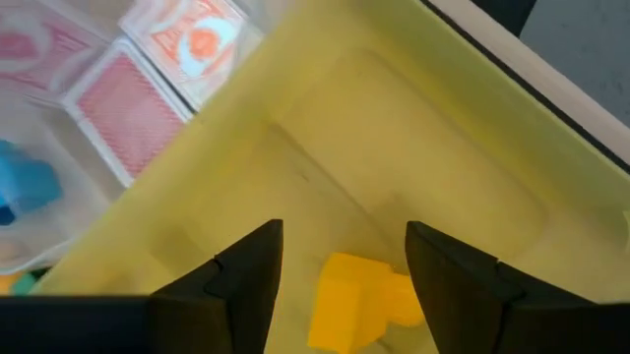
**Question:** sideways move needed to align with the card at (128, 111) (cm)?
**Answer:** left: 13.6 centimeters

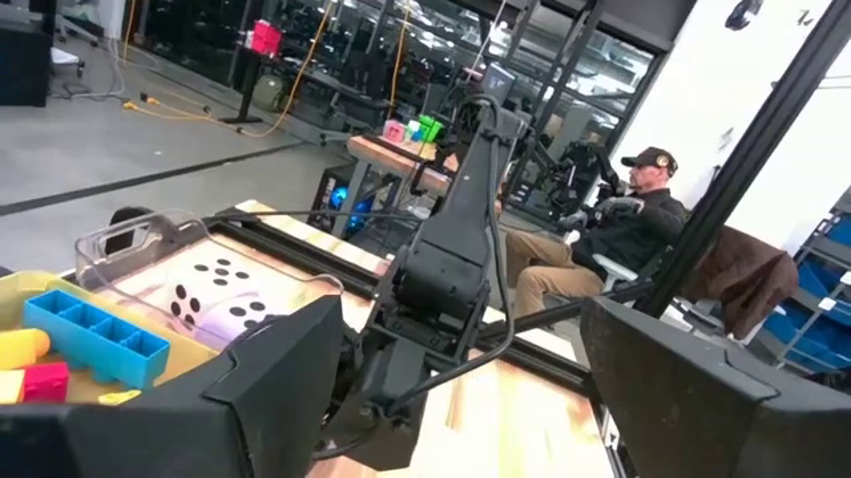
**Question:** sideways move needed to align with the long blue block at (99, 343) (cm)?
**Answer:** left: 31.6 centimeters

